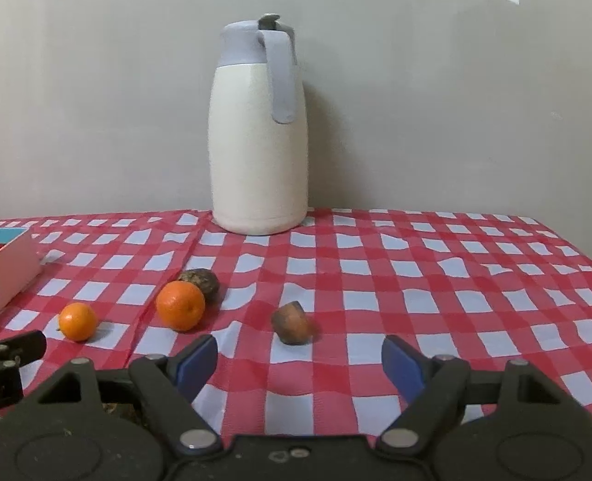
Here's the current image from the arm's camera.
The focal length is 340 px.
### So which is further, pixel (x=157, y=158) or pixel (x=160, y=50)? Reply in plain English.
Farther: pixel (x=157, y=158)

### Pixel (x=51, y=339) and pixel (x=514, y=81): which of them is farther from the lens? Reply in plain English.
My answer is pixel (x=514, y=81).

### How much distance separates the camera from pixel (x=449, y=154)? Reply in plain English.
Around 50.4 centimetres.

### Please report the distance between the lens and pixel (x=320, y=173). Reply in plain English.
Pixel (x=320, y=173) sits about 52.6 centimetres away.

